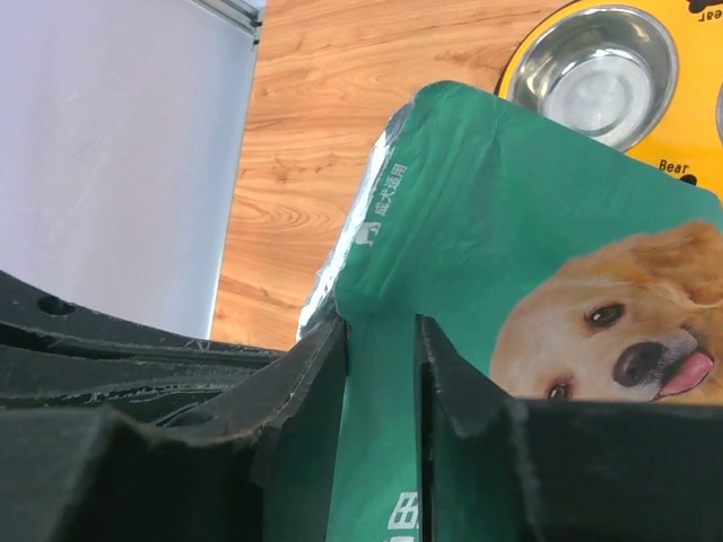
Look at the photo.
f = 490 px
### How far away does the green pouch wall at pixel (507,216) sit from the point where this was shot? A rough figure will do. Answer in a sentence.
Along the camera's viewing axis, the green pouch wall at pixel (507,216) is 14 cm out.

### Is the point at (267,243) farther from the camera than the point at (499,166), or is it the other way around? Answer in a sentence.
Of the point at (267,243) and the point at (499,166), the one with the larger depth is the point at (267,243).

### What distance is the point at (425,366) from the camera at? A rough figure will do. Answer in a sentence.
Measured from the camera, the point at (425,366) is 10 cm away.

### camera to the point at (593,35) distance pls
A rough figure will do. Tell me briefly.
The depth of the point at (593,35) is 41 cm.

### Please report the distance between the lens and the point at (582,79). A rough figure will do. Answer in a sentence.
Along the camera's viewing axis, the point at (582,79) is 43 cm out.

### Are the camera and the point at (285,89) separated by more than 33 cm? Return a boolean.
true

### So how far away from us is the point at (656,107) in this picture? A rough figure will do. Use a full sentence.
The camera's distance to the point at (656,107) comes out to 36 cm.

